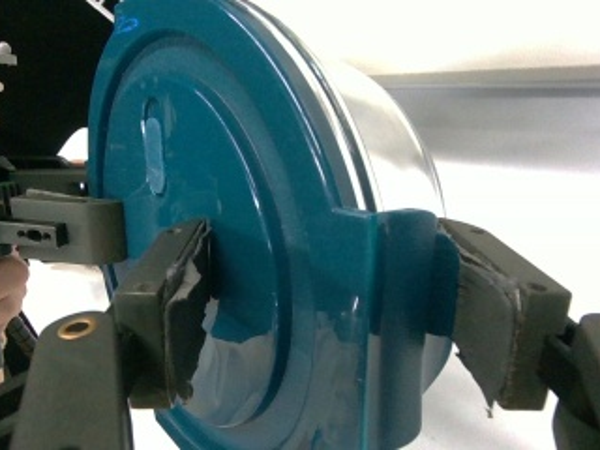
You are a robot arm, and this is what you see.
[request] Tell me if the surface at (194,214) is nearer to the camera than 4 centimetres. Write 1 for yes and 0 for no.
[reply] 0
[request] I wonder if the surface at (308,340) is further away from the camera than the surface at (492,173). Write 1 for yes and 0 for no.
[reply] 0
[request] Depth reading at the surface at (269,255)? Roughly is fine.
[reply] 8 centimetres
